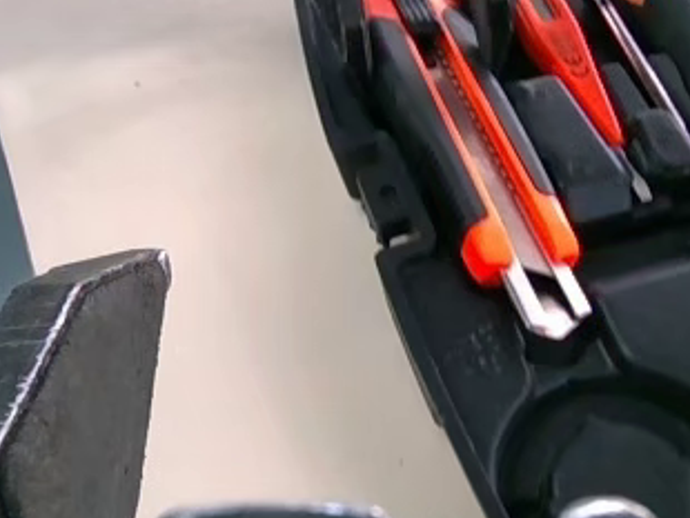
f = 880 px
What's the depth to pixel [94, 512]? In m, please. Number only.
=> 0.075
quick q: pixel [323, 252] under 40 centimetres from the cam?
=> Yes.
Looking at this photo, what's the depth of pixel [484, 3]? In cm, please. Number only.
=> 24.5
